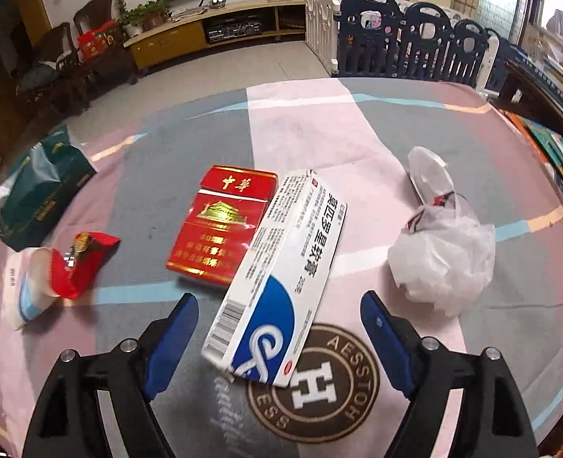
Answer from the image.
(1) Work out how far the white-and-blue medicine box at (x=277, y=275) is from point (x=230, y=195). Give it in cm. No need to be exact. Just the number.
Solution: 7
(2) closest to cam between point (x=269, y=389) and point (x=230, y=195)?
Solution: point (x=269, y=389)
(3) Identify the one closer to the camera: the white-and-blue medicine box at (x=277, y=275) or point (x=181, y=134).
Solution: white-and-blue medicine box at (x=277, y=275)
(4) What's the z-distance of point (x=220, y=50) from the camera in cm? No need to be exact. Just the number.
Solution: 159
(5) Which is farther from the spot the photo was taken from, point (x=329, y=55) or point (x=149, y=78)?
Solution: point (x=149, y=78)
(6) Point (x=241, y=310) — depth in cm? No need to be exact. Just the number.
Solution: 12
